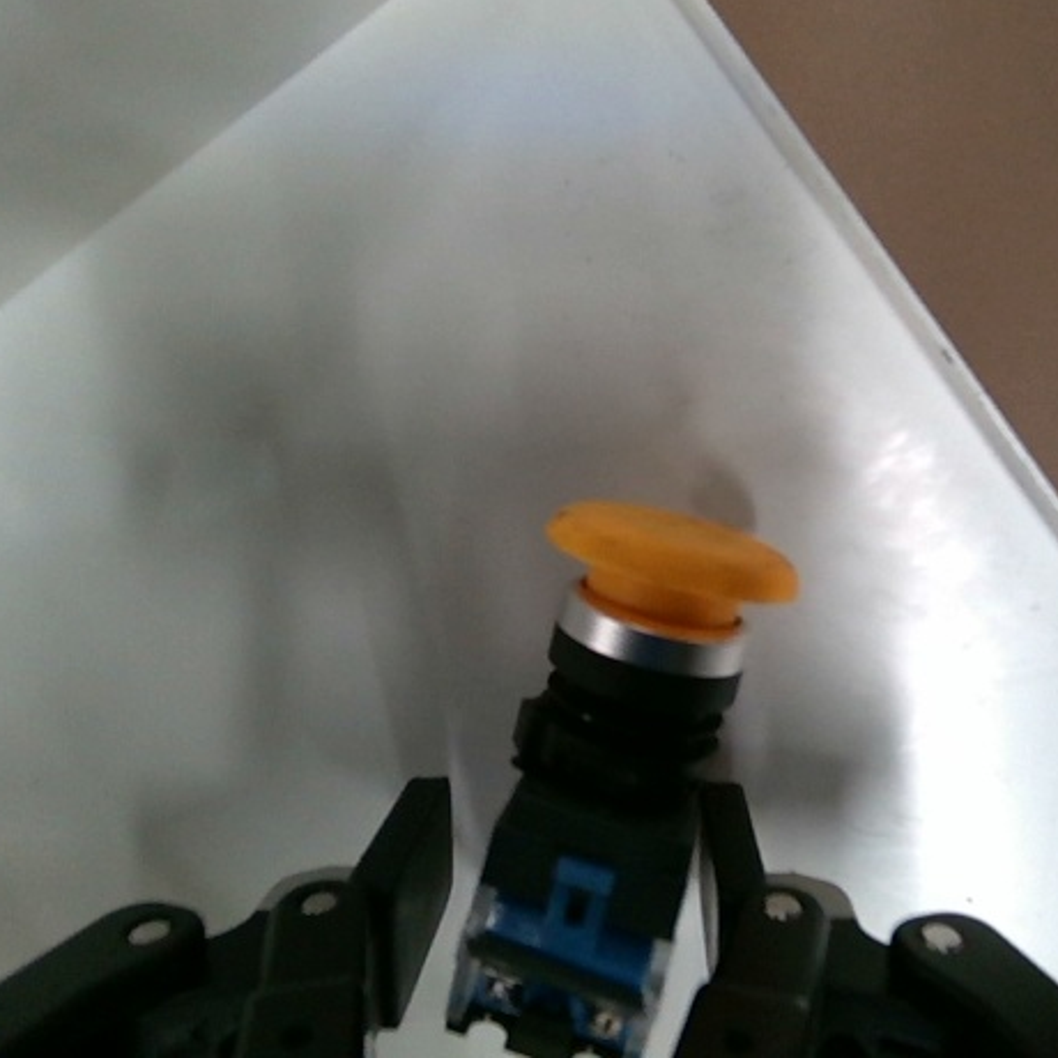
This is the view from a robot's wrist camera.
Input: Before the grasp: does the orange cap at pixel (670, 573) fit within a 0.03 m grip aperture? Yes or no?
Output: Yes
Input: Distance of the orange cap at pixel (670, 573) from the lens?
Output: 12.9 cm
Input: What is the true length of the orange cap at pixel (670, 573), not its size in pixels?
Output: 3.4 cm
